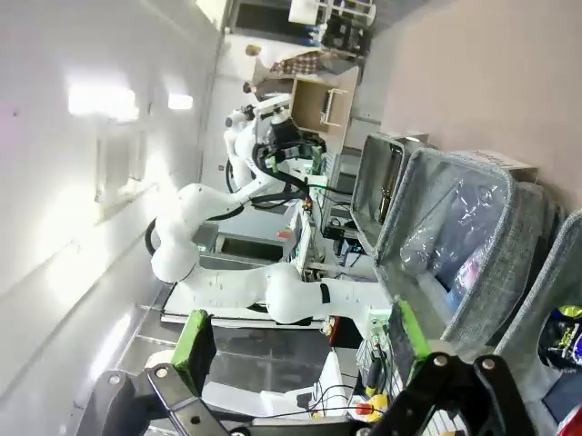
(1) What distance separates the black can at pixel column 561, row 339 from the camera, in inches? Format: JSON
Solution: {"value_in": 7.6}
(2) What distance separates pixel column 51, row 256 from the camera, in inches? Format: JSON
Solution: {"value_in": 73.3}
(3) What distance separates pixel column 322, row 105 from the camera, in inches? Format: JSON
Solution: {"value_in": 93.4}
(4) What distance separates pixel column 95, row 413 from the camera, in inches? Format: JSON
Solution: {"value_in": 2.7}
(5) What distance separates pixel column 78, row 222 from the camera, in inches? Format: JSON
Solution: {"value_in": 86.7}
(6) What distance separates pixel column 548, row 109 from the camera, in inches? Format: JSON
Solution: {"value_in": 11.5}
